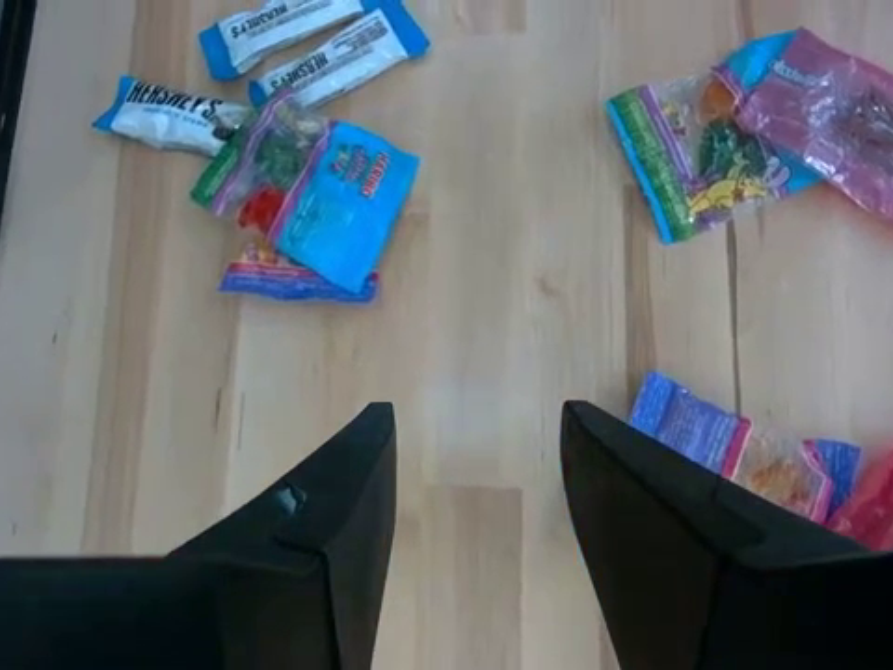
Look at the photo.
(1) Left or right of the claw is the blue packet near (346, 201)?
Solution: Left, that's it.
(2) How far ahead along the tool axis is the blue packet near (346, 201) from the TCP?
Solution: About 18.0 centimeters, forward only.
